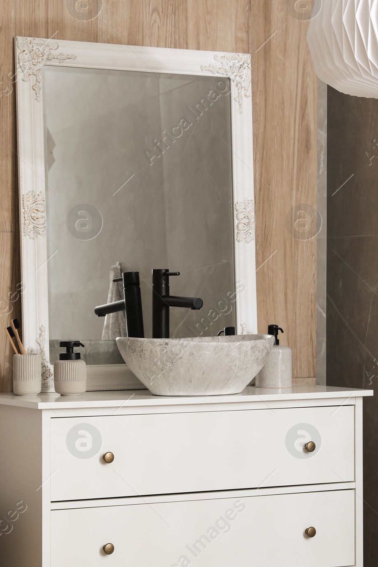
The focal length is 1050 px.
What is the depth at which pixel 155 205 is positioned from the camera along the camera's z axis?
2.94 meters

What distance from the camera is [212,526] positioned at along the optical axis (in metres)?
2.54

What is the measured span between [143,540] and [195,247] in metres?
0.90

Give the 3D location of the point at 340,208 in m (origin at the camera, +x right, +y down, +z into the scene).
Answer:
(0.48, -0.24, 3.39)

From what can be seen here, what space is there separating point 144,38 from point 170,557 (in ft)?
4.77

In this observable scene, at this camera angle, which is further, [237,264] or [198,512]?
[237,264]

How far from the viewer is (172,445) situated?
252 cm

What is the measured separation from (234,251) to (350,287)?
464mm

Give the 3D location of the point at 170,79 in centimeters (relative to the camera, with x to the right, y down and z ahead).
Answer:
(-5, -58, 302)

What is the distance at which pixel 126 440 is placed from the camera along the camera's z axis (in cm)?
246

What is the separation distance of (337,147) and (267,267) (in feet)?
1.72

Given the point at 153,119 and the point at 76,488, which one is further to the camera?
the point at 153,119

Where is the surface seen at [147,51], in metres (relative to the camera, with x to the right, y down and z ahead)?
(-0.12, -0.65, 3.00)

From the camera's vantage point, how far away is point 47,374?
9.06 ft

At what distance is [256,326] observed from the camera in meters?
3.09

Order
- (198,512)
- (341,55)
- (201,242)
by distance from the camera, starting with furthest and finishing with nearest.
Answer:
1. (201,242)
2. (198,512)
3. (341,55)

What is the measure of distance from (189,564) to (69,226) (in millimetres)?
943

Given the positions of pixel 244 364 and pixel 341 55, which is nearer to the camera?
pixel 341 55

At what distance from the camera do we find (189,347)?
2525 mm

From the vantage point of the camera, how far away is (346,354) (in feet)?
11.0

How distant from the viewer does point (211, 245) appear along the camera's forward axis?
3033 mm

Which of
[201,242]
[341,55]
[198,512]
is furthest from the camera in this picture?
[201,242]

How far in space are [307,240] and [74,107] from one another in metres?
0.84
